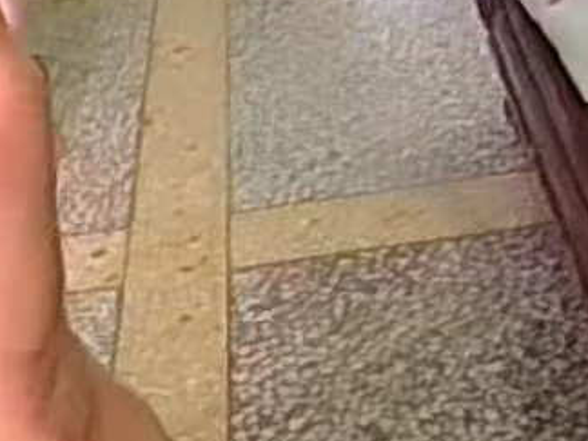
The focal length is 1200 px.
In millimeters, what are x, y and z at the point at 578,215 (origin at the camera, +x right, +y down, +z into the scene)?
(341, -6, 1425)

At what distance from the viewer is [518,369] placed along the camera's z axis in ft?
5.049

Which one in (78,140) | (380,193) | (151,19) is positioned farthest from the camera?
(151,19)

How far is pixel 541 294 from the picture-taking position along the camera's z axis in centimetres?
164.8

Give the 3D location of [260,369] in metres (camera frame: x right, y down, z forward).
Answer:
(-0.043, 0.193, 1.588)

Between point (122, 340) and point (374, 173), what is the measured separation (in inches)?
19.87

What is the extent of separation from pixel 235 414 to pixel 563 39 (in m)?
0.629

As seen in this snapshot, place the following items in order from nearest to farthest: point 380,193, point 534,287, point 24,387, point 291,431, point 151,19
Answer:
1. point 24,387
2. point 291,431
3. point 534,287
4. point 380,193
5. point 151,19

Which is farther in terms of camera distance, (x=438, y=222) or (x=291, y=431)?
(x=438, y=222)

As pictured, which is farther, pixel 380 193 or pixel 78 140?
pixel 78 140

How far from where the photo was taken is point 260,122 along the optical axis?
2.114 meters

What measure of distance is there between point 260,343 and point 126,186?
1.645 feet

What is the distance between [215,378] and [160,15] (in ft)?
3.641

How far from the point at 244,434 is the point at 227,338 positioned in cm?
17.2

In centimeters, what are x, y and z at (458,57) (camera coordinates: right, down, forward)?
(30.6, -30.4, 220.9)

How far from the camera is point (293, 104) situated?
2157 millimetres

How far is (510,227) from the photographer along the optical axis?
69.92 inches

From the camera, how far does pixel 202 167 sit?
2021mm

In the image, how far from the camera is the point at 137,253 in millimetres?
1855

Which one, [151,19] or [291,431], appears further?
[151,19]

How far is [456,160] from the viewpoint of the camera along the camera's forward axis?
6.322ft

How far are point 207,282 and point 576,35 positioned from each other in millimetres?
639

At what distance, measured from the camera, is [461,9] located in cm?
235.8
